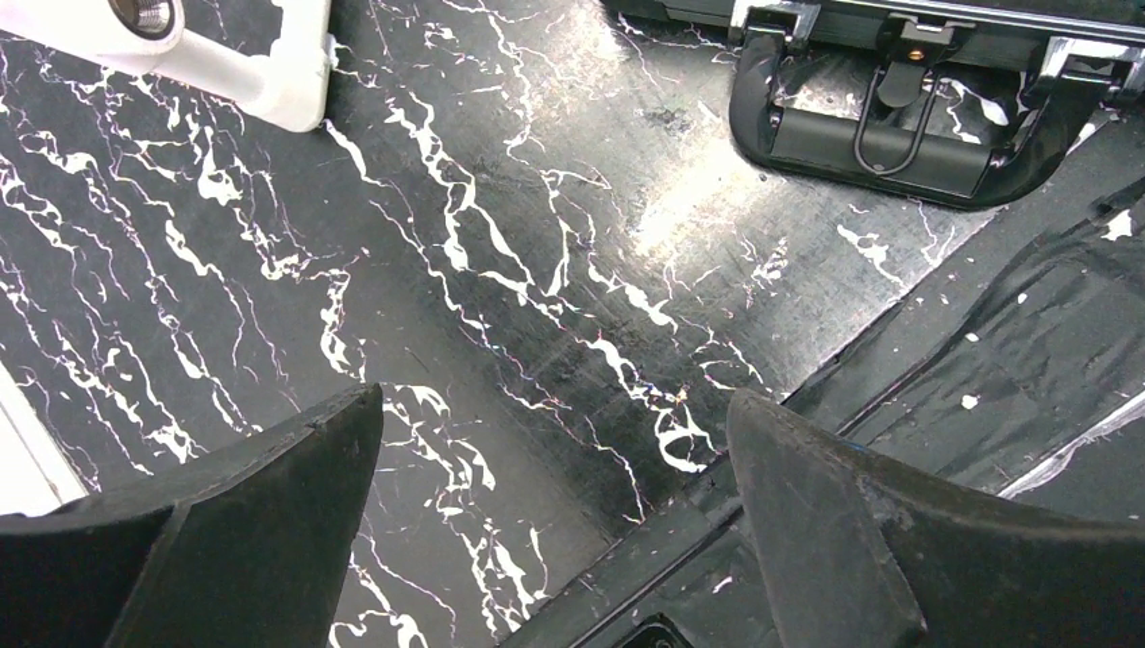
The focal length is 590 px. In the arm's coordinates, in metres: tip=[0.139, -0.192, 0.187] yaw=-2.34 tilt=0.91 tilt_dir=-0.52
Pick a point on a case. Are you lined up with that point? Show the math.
Case: at (1067, 43)
Where the gripper would land if lowered straight down: (653, 360)
Error right in the image ≈ 0.163 m
Error up in the image ≈ 0.125 m
Image right, in the arm's axes = (cos(yaw), sin(yaw)) = (cos(-2.34), sin(-2.34)) = (-0.696, -0.718)
Image up, in the arm's axes = (-sin(yaw), cos(yaw)) = (0.718, -0.696)
Move = error right × image right + error up × image up = 0.163 × (-0.696, -0.718) + 0.125 × (0.718, -0.696) = (-0.024, -0.204) m
New position = tip + move = (0.139, -0.192) + (-0.024, -0.204) = (0.115, -0.396) m
Distance to move = √((-0.024)² + (-0.204)²) = 0.205 m
Lined up (within 0.02 m)? 0.205 ≥ 0.02, so no
